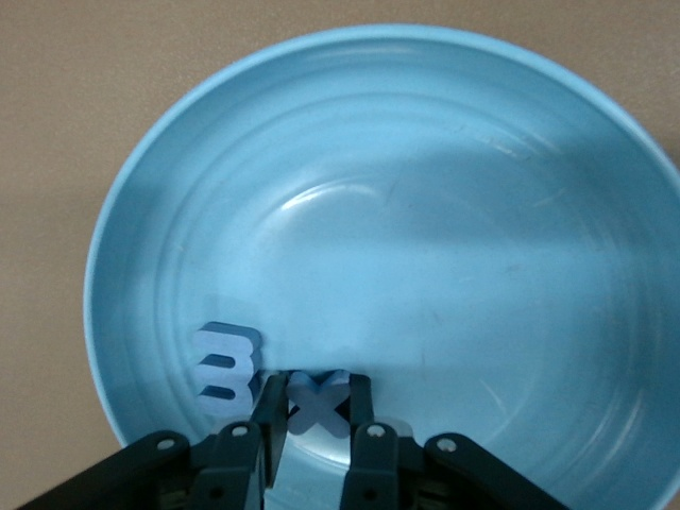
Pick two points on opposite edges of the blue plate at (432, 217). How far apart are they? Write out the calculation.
Real size ≈ 12.9 cm
Edge pixels: (377, 412), (432, 28)
Apparent size = √((432 − 377)² + (412 − 28)²) = 388 px
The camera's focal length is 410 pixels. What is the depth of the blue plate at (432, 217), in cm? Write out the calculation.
Distance from the camera = focal length × real size ÷ apparent size = 410 × 12.9 ÷ 388 = 13.6 cm
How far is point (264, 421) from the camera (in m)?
0.127
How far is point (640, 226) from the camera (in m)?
0.117
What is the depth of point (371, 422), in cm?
12.4
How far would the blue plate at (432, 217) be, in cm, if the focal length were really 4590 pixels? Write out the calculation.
Distance from the camera = focal length × real size ÷ apparent size = 4590 × 12.9 ÷ 388 = 152.6 cm
